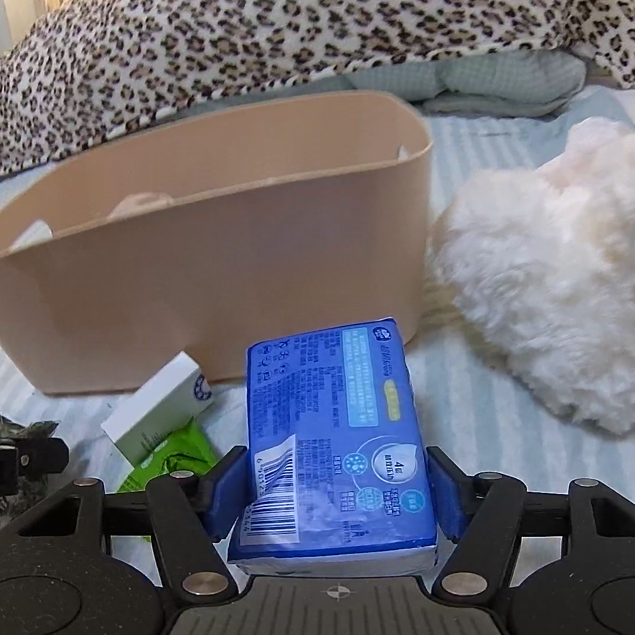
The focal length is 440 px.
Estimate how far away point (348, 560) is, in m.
0.107
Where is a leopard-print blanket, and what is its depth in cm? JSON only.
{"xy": [282, 37], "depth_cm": 51.2}
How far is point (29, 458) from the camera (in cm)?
16.1
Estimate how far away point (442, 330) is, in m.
0.261
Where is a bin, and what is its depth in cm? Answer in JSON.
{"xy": [200, 289], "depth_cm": 19.5}
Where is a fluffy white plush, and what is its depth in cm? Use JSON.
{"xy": [587, 295], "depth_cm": 17.3}
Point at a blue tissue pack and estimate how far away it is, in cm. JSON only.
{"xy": [340, 430], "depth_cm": 13.1}
